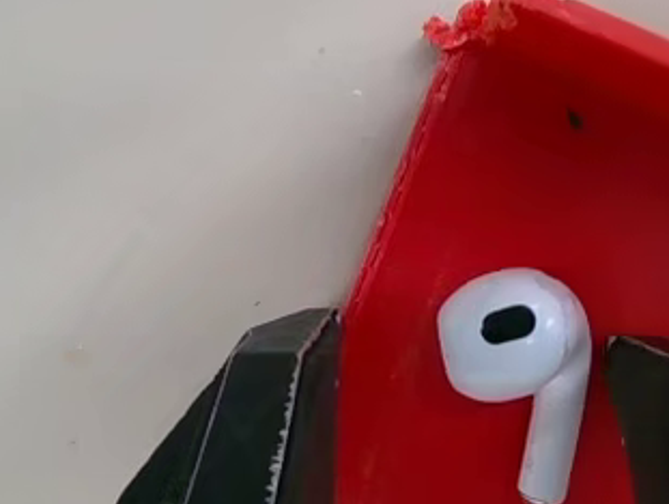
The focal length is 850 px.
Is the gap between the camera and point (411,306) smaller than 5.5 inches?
Yes.

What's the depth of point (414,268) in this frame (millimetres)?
108 millimetres.

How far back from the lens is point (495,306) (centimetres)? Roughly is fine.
10 centimetres.

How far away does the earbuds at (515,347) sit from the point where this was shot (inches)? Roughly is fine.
4 inches.

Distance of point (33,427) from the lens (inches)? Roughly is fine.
5 inches.

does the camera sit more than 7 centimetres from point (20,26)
Yes.

